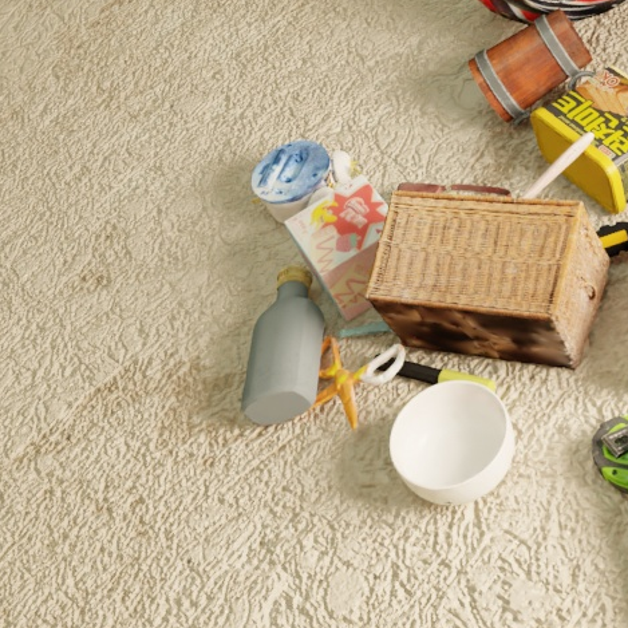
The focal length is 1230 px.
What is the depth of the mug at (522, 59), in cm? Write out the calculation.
Endpoints: (484, 95), (581, 38)
Physical span ≈ 11.9 cm
Span in pixels = √((581 - 484)² + (95 - 38)²) = 113 px
Depth = focal length × physical span / span in pixels = 1230 × 11.9 / 113 = 129.5 cm
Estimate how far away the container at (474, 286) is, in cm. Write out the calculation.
Endpoints: (376, 254), (606, 286)
Physical span ≈ 20.8 cm
Span in pixels = √((606 - 376)² + (286 - 254)²) = 232 px
Depth = focal length × physical span / span in pixels = 1230 × 20.8 / 232 = 110.3 cm
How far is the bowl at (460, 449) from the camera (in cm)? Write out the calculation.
Endpoints: (389, 441), (514, 441)
Physical span ≈ 10.6 cm
Span in pixels = 514 - 389 = 125 px
Depth = focal length × physical span / span in pixels = 1230 × 10.6 / 125 = 104.3 cm
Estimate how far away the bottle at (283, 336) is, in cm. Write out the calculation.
Endpoints: (299, 266), (271, 425)
Physical span ≈ 15.4 cm
Span in pixels = √((299 - 271)² + (425 - 266)²) = 161 px
Depth = focal length × physical span / span in pixels = 1230 × 15.4 / 161 = 117.7 cm
